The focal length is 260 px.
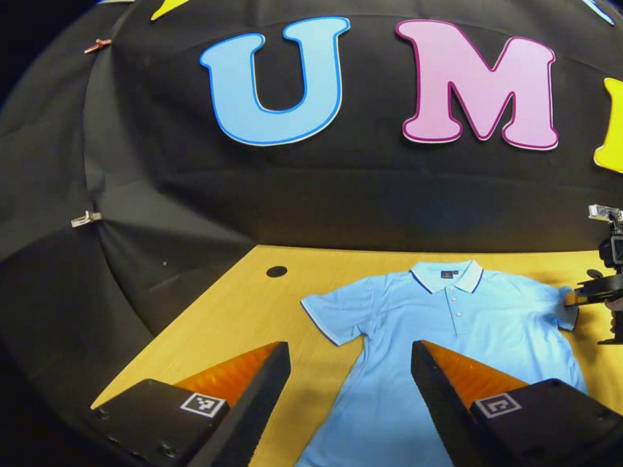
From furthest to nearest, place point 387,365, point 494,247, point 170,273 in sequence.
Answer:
point 170,273, point 494,247, point 387,365

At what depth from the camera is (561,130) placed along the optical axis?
0.30 m

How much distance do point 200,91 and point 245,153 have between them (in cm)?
21.9

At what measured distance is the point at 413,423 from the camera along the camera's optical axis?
0.703ft

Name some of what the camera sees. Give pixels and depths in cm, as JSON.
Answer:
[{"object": "light blue polo shirt", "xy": [449, 337], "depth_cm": 33.8}, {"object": "wooden table", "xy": [242, 314], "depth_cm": 48.9}]

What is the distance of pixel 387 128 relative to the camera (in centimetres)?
43.3

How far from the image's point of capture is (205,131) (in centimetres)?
53.0

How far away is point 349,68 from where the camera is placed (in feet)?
1.26

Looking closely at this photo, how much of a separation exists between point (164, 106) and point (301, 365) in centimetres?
72.6

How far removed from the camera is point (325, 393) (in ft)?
0.97

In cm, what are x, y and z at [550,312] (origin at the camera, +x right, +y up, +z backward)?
(43.6, -17.6, -30.4)

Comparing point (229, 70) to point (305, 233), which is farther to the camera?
point (305, 233)

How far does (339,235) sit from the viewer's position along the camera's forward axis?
0.66 meters

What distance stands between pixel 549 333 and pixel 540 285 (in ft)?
0.54

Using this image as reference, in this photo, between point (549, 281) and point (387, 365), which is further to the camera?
point (549, 281)

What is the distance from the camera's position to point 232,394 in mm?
88

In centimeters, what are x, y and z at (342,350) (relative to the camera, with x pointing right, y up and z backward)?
(4.2, -21.0, -37.0)

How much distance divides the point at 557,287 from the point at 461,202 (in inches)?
12.65
